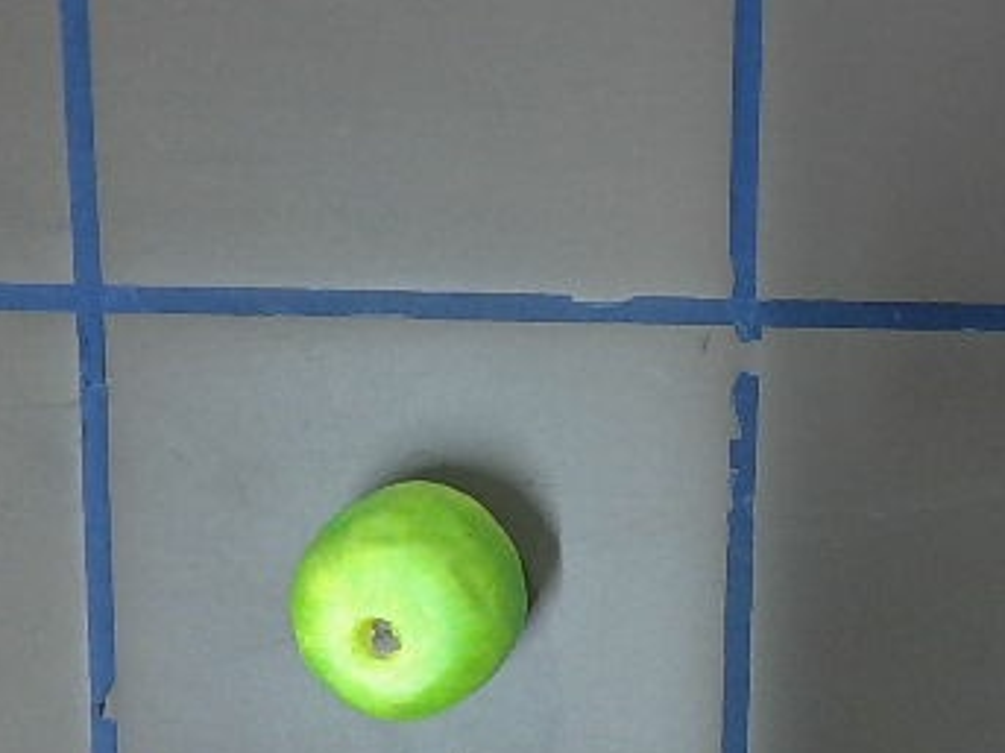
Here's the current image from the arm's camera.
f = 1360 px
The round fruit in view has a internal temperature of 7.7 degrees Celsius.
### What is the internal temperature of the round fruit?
7.7 degrees Celsius.

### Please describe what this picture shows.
The picture shows a round green fruit resembling an apple on a grey surface that is divided into a grid by strips of blue tape.

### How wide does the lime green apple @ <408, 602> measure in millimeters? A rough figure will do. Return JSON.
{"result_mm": 80}

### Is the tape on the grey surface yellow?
No, the tape on the grey surface is blue.

